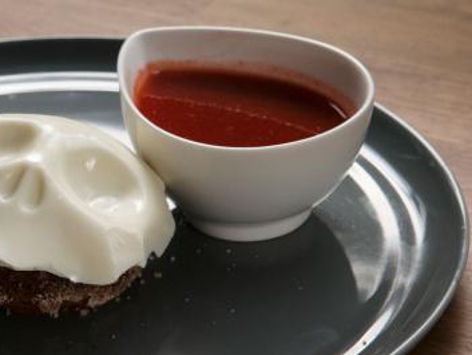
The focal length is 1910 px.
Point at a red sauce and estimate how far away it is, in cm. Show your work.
Location: (236, 105)
Edge pixels: (134, 94), (348, 115)
Apparent size = √((348 − 134)² + (115 − 94)²) = 215 px
Physical size ≈ 6.8 cm
Distance = focal length × physical size / apparent size = 1910 × 6.8 / 215 = 60.4 cm
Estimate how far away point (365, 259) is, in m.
0.58
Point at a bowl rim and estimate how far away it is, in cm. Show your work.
Location: (245, 31)
Edge pixels: (119, 77), (373, 95)
Apparent size = √((373 − 119)² + (95 − 77)²) = 255 px
Physical size ≈ 7.8 cm
Distance = focal length × physical size / apparent size = 1910 × 7.8 / 255 = 58.4 cm
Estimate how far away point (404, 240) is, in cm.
58.6
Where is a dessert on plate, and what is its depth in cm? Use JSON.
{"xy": [28, 213], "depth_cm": 55.5}
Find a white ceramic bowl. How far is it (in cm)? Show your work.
Location: (246, 172)
Edge pixels: (118, 73), (342, 174)
Apparent size = √((342 − 118)² + (174 − 73)²) = 246 px
Physical size ≈ 7.6 cm
Distance = focal length × physical size / apparent size = 1910 × 7.6 / 246 = 59.0 cm
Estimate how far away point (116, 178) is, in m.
0.58
